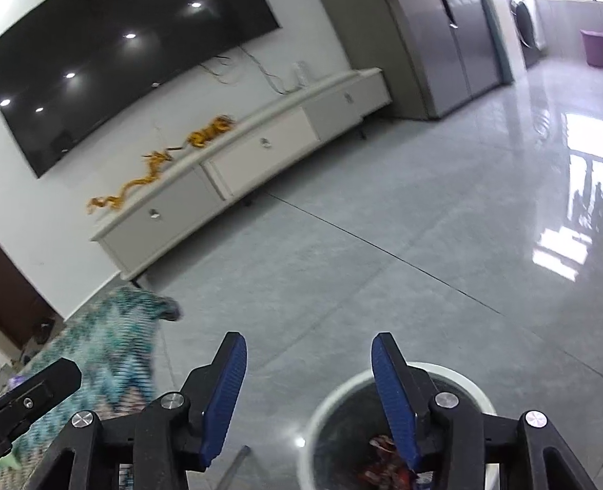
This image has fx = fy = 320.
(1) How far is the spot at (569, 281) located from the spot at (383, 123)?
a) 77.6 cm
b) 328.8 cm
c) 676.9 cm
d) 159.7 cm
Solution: d)
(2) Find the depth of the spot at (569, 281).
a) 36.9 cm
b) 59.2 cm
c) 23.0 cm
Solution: b)
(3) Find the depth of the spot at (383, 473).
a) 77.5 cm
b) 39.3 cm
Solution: b)
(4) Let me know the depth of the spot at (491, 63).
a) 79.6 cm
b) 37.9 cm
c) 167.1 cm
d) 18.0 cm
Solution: c)
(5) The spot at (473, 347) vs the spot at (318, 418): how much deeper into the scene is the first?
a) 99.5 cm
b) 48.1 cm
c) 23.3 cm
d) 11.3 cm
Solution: c)
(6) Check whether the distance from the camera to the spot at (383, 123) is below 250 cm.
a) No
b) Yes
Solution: b)
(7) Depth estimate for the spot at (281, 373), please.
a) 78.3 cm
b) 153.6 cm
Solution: a)
